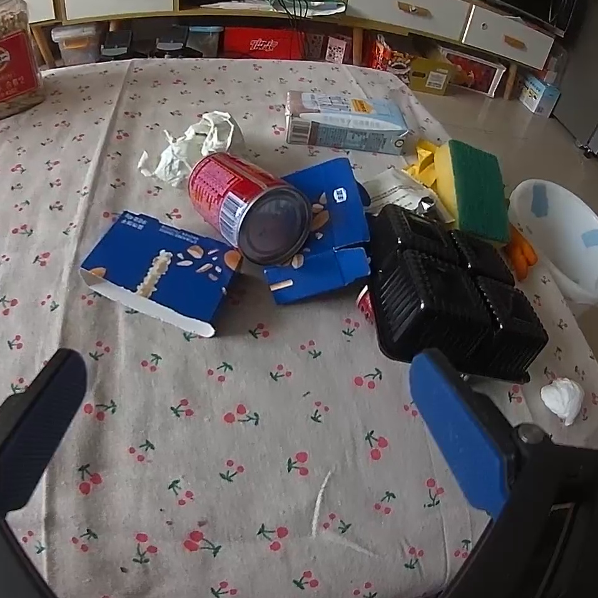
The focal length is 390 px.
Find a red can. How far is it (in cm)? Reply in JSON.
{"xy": [261, 214], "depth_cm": 21.3}
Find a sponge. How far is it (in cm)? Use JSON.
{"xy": [469, 177], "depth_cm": 27.5}
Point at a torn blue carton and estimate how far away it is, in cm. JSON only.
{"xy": [170, 273], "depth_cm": 22.9}
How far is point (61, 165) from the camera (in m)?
0.318
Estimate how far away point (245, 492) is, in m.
0.167
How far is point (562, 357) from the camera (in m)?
0.225
